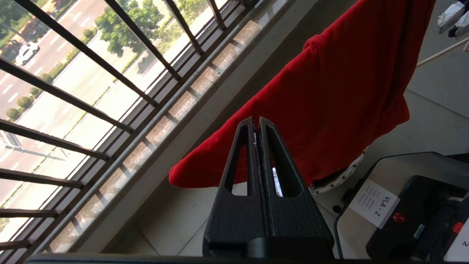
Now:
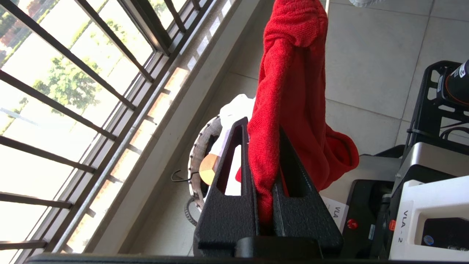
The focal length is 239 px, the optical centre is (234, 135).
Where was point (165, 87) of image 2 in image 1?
[234, 38]
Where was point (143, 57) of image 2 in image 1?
[221, 1]
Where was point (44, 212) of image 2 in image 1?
[109, 131]
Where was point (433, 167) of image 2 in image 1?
out of view
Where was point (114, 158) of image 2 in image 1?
[174, 97]
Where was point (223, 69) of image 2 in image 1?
[294, 32]
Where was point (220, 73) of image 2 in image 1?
[290, 36]
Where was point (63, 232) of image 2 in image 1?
[121, 152]
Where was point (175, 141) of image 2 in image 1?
[231, 95]
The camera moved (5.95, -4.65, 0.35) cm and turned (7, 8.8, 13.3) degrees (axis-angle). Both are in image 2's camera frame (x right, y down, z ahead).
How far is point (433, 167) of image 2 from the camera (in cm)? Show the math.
Same point in image 1: out of view, so can't triangulate
Depth ≈ 47.7 cm
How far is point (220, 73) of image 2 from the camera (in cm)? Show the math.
Same point in image 1: (290, 36)
Lens distortion: small
Without the rotation = (290, 36) rotated by (-7, -8.8, -13.3) degrees = (232, 64)
Parallax in x = 232 − 220 = 12 px
Pixels from centre = 232 − 234 = -2 px
Depth = (focal length × move right − pixels from centre × move ahead) ÷ parallax = (239 × 5.95 − (-2) × 0.35) ÷ 12 = (1422.05 − (-0.7)) ÷ 12 = 1422.75 ÷ 12 = 118.6 cm
